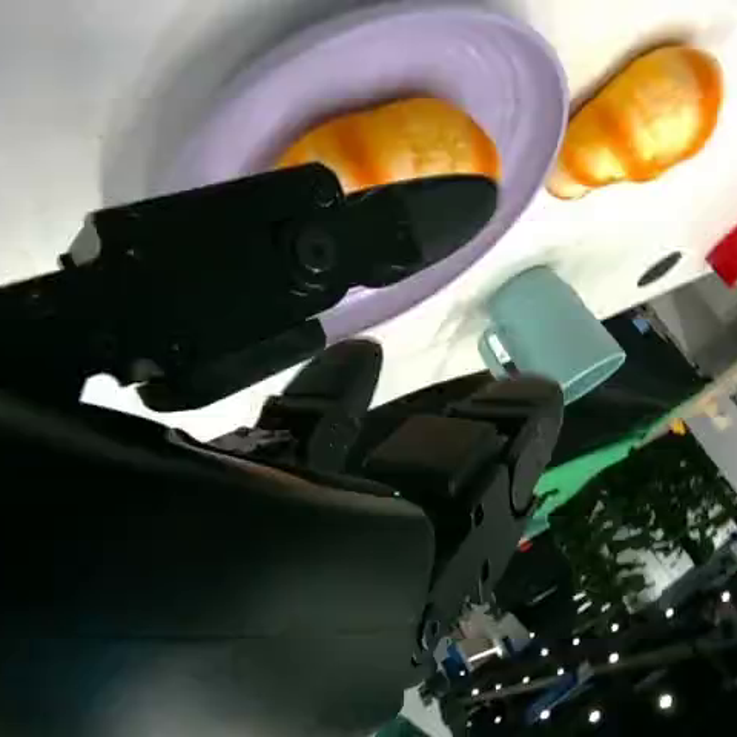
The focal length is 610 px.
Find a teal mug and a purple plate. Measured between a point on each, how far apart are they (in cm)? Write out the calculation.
Teal mug: at (553, 341), depth ≈ 45.2 cm
Purple plate: at (502, 76), depth ≈ 25.5 cm
Gap in the image plane ≈ 11.7 cm
Depth gap = 45.2 - 25.5 = 19.7 cm
Total distance = √(gap in the image plane² + depth gap²) = √(11.7² + 19.7²) = 22.9 cm
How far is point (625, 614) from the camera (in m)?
4.695
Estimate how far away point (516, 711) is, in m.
5.156
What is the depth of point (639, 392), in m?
1.098
